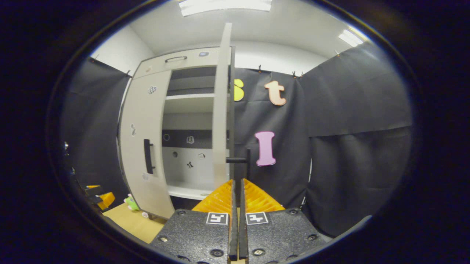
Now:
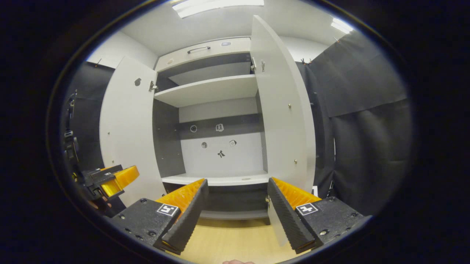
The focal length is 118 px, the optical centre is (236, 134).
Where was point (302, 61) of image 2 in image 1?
[293, 73]
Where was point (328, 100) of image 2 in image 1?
[312, 118]
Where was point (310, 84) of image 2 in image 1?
[296, 100]
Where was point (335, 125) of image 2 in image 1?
[315, 145]
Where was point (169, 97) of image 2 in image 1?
hidden
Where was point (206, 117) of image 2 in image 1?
[178, 127]
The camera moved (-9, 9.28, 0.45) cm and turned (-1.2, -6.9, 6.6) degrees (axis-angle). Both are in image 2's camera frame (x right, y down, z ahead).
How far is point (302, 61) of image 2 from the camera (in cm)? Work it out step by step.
Same point in image 1: (293, 73)
Lens distortion: too large to triangulate
Estimated depth ≈ 88.3 cm
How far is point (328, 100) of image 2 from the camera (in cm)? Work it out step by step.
Same point in image 1: (312, 118)
Lens distortion: too large to triangulate
Estimated depth ≈ 78.2 cm
